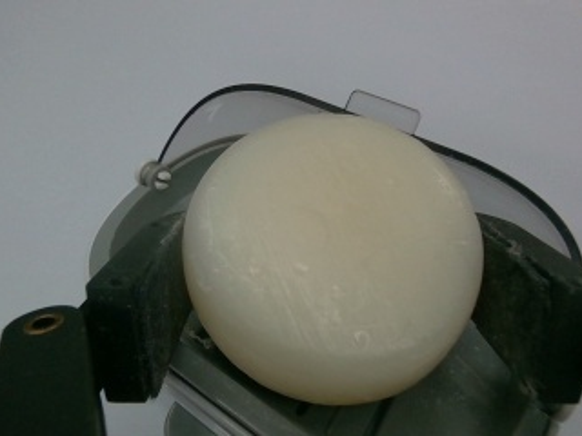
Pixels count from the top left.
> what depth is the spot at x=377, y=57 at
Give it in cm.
21.6 cm
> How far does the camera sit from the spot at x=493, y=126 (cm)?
18.1 cm
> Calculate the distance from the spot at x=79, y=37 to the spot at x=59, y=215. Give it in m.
0.152 m
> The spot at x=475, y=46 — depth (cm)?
20.9 cm
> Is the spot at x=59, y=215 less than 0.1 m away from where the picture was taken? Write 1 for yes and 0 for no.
0
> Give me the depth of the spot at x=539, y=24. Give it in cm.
21.0 cm
